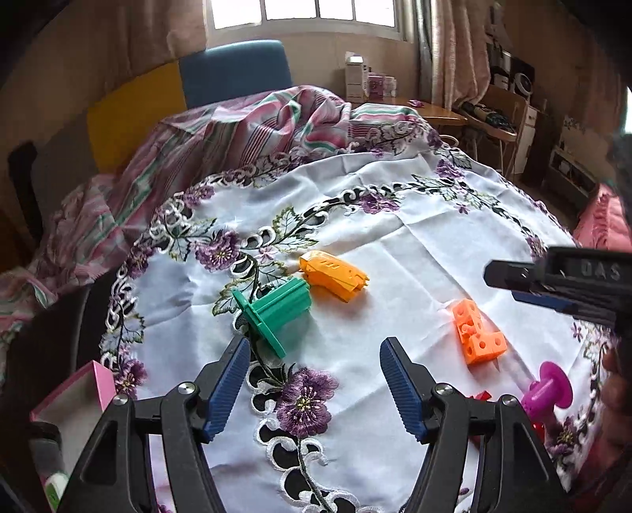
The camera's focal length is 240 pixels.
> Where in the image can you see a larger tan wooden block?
Larger tan wooden block not found.
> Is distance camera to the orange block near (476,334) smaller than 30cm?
Yes.
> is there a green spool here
Yes.
